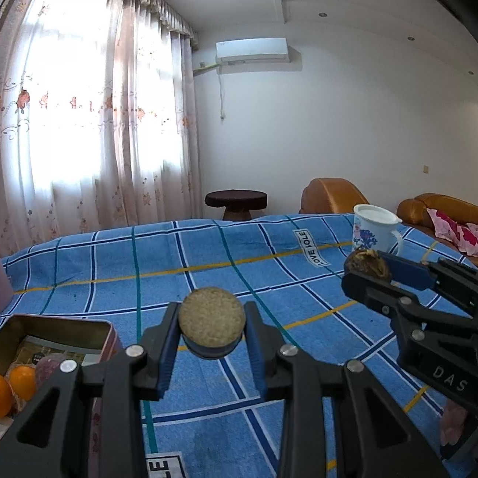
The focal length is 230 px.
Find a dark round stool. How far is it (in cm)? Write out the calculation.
Position in the image: (236, 200)
Endpoints: (206, 205), (267, 205)
Size in pixels = 267 - 206 = 61 px
Actual size ≈ 57.6 cm
Depth = focal length × actual size / size in pixels = 230 × 57.6 / 61 = 217.2 cm
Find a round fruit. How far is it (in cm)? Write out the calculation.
Position in the image: (211, 318)
Endpoints: (181, 330), (244, 314)
Size in pixels = √((244 - 181)² + (330 - 314)²) = 65 px
Actual size ≈ 3.2 cm
Depth = focal length × actual size / size in pixels = 230 × 3.2 / 65 = 11.3 cm
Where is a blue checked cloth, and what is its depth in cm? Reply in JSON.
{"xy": [182, 257], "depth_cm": 36.6}
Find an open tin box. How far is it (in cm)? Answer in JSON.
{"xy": [64, 323], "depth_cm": 18.4}
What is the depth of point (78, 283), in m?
0.318
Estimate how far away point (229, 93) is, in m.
2.083
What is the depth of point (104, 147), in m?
1.138
